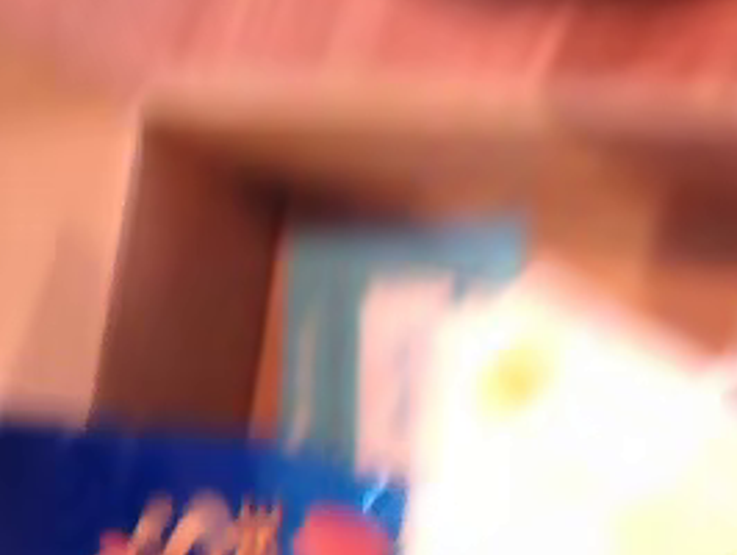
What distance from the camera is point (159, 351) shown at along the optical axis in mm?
270

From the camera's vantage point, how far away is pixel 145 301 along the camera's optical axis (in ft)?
0.867

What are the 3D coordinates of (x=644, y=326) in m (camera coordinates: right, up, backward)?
(0.062, -0.011, -0.279)

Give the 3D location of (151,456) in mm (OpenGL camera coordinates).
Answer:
(-40, -33, -229)

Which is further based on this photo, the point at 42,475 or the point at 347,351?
the point at 347,351

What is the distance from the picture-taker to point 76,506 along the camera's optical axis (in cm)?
22.3

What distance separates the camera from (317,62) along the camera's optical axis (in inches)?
12.91

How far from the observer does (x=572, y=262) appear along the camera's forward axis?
0.944 ft

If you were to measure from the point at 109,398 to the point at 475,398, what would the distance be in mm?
113

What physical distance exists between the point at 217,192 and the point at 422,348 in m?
0.059

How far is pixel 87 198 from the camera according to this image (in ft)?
0.863

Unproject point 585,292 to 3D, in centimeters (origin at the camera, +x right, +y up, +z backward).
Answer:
(5.0, -0.3, -28.5)

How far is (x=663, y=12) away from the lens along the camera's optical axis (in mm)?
298

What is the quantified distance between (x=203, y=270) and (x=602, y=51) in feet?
0.351

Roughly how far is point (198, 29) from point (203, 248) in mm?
85

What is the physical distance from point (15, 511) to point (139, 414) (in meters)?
0.049

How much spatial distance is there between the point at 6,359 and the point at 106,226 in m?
0.035

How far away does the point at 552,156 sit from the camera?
0.874 feet

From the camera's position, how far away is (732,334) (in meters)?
0.271

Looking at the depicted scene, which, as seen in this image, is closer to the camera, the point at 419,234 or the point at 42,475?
the point at 42,475
